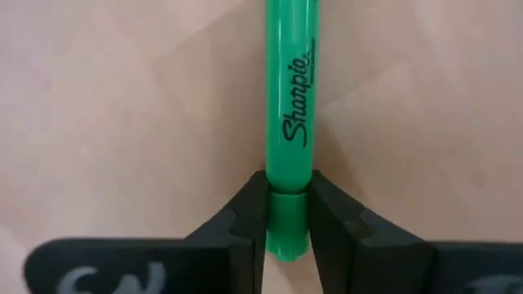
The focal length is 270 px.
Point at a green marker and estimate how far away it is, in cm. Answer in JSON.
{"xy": [292, 15], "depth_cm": 7.6}
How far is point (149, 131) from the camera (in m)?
0.089
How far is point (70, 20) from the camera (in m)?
0.081
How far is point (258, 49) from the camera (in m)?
0.082
